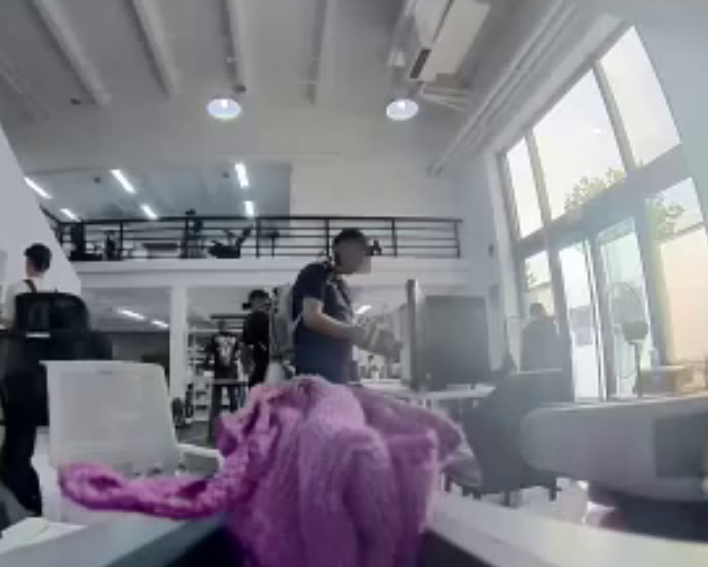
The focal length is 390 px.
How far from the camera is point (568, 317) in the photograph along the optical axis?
5106 mm

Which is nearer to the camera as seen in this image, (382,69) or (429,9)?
(429,9)

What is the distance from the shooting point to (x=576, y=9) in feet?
12.69

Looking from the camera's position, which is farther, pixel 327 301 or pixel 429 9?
pixel 429 9

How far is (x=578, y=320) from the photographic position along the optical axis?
4910mm

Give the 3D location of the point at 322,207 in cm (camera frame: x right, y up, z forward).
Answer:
(-53.9, 134.2, 690.2)

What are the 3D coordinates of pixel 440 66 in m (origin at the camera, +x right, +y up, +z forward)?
(1.281, 3.111, 5.331)

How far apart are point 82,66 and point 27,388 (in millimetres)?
6215

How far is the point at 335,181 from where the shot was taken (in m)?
6.99

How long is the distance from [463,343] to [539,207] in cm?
449.9

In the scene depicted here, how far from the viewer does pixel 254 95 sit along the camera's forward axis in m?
6.75

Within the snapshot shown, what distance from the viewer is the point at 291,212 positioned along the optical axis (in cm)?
689.0

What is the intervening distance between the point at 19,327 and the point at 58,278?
328.7cm

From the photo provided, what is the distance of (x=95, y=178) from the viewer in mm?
6433

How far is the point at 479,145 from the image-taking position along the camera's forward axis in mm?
6636

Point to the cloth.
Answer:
(338,508)

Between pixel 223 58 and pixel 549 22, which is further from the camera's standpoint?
pixel 223 58

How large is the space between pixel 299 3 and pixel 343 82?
160.1 cm
